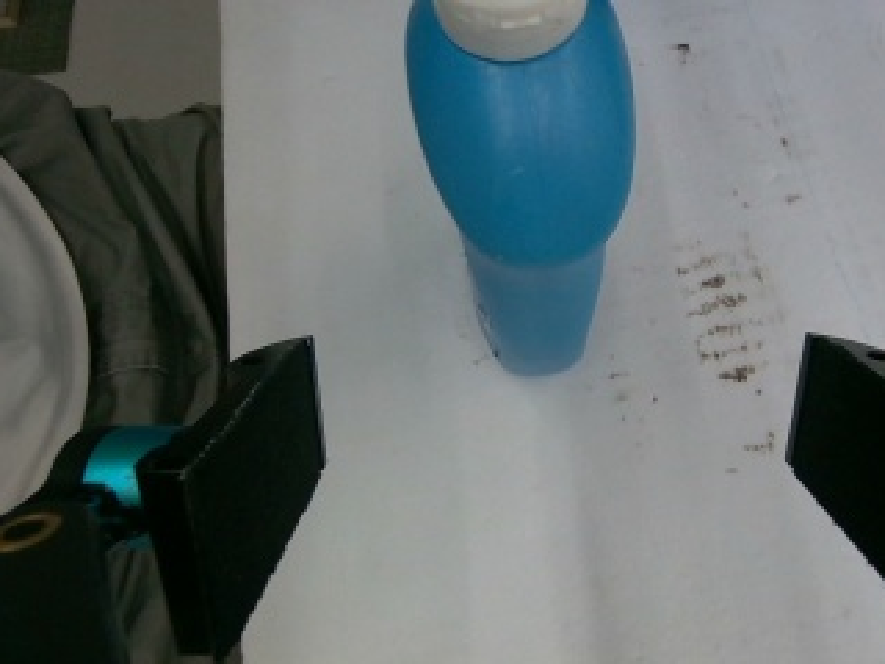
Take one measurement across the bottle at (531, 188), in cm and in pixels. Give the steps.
True size ≈ 4.6 cm
Edges: (438, 188), (629, 188)
Apparent size = 629 − 438 = 191 px
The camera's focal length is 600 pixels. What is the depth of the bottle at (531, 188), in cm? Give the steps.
Depth = focal length × true size / apparent size = 600 × 4.6 / 191 = 14.5 cm
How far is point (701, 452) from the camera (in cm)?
26.8
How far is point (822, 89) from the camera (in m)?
0.31
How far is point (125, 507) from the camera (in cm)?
7.0
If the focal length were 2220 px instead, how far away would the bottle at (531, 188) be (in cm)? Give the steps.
Depth = focal length × true size / apparent size = 2220 × 4.6 / 191 = 53.5 cm
